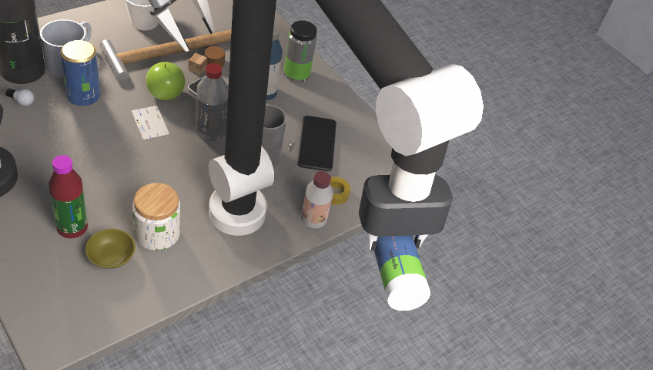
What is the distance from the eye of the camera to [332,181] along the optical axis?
4.951 feet

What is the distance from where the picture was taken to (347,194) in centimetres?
149.3

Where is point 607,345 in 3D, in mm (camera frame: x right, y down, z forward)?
(826, 471, 2279)

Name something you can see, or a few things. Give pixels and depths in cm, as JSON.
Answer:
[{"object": "bulb", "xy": [21, 96], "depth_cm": 152.2}, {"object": "block", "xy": [197, 63], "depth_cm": 166.2}]

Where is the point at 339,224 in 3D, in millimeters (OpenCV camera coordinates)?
(24, 75, 1465)

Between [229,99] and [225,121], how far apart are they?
327 mm

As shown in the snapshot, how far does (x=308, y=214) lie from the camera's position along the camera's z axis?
142.8 centimetres

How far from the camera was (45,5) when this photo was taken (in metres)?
2.92

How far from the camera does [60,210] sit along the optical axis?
4.265ft

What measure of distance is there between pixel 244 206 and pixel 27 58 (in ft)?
1.83

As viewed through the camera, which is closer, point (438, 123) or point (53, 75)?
point (438, 123)

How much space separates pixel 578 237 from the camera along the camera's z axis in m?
2.54

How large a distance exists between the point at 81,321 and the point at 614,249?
184.9cm

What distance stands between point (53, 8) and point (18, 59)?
1495 mm

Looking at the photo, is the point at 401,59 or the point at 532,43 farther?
the point at 532,43

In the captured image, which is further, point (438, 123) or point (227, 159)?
point (227, 159)

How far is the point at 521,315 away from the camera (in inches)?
90.71

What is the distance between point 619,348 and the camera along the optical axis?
2.28 metres
